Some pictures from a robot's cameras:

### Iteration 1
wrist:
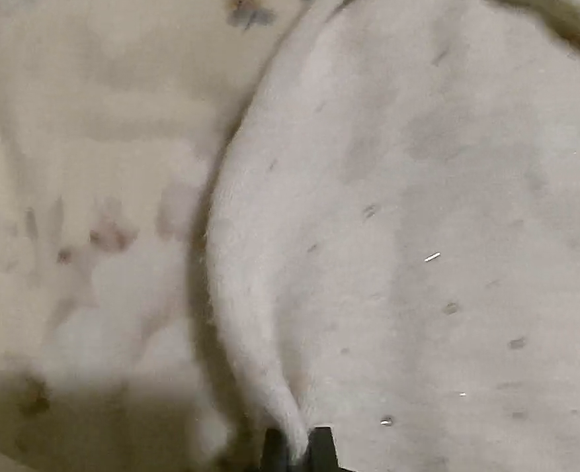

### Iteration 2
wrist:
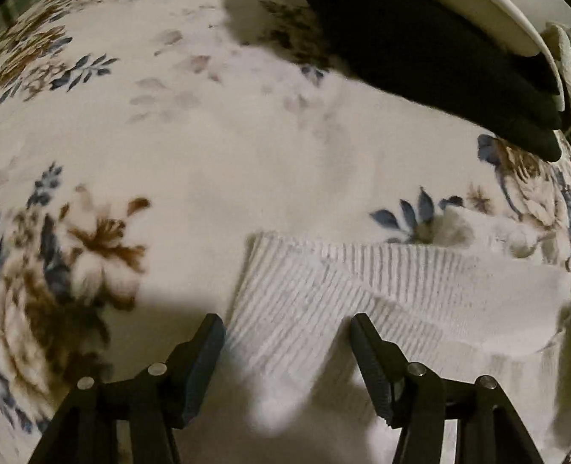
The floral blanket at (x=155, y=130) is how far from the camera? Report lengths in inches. It's 6.7 inches away.
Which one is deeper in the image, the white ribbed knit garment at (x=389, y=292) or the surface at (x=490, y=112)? The surface at (x=490, y=112) is the farther one.
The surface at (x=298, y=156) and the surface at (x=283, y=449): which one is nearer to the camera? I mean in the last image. It looks like the surface at (x=283, y=449) is nearer.
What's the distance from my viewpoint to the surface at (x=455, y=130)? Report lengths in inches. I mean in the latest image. The surface at (x=455, y=130) sits about 8.8 inches away.
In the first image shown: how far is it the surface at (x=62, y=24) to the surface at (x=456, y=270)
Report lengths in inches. It's about 7.9 inches.
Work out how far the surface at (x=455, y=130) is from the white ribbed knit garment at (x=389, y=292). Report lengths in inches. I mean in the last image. It's about 8.2 inches.
